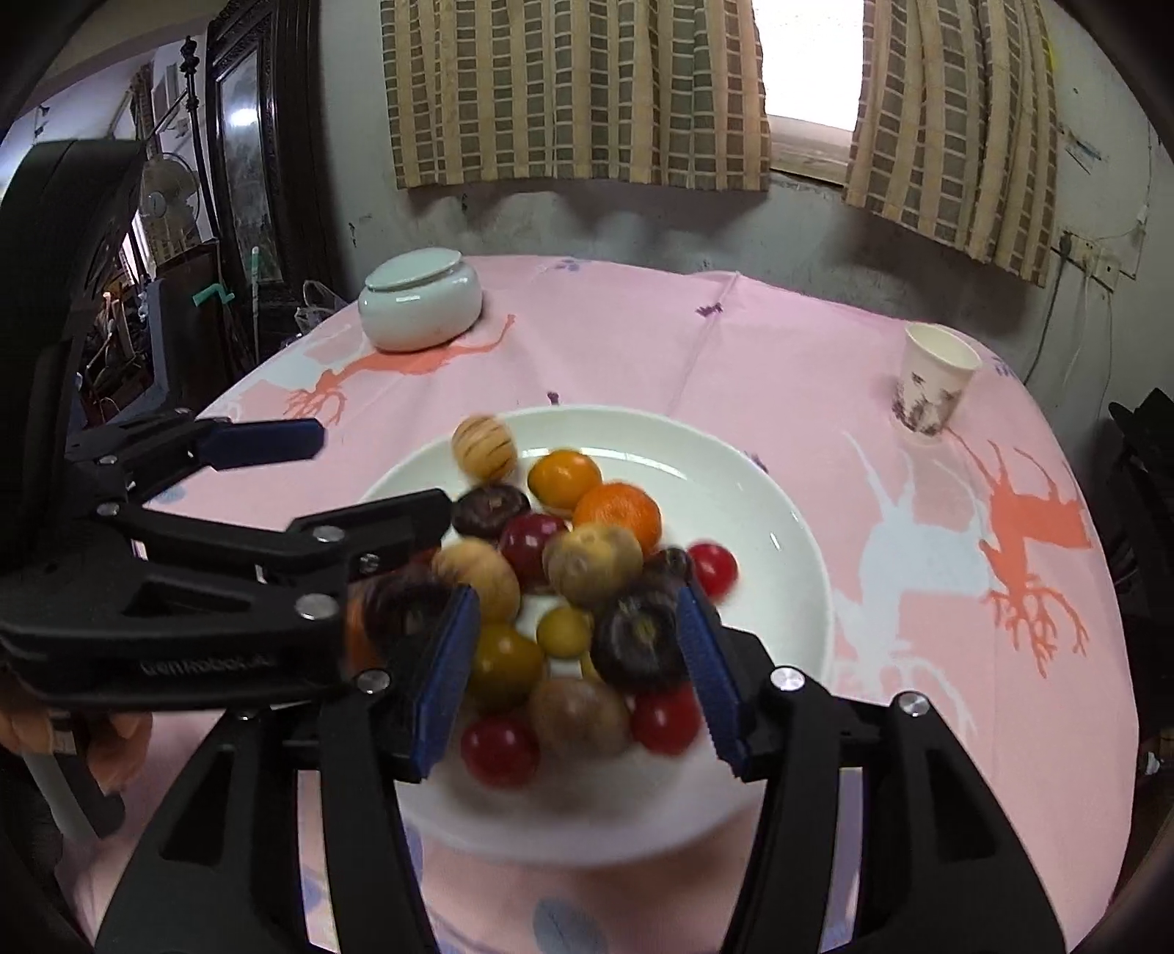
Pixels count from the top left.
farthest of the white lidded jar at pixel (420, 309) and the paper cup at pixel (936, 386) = the white lidded jar
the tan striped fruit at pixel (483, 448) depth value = 10 inches
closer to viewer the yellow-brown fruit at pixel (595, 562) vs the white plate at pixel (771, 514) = the yellow-brown fruit
